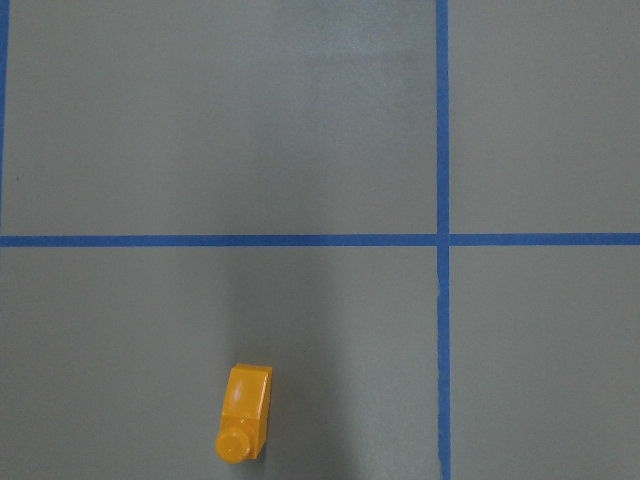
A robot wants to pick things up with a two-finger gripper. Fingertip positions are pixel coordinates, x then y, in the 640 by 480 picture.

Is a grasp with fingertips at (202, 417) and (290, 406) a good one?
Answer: Yes

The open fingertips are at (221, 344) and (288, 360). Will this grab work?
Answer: No

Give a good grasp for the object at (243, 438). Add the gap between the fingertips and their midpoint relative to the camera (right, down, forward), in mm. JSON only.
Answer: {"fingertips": [[212, 405], [277, 414]], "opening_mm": 54, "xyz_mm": [-61, 137, 370]}

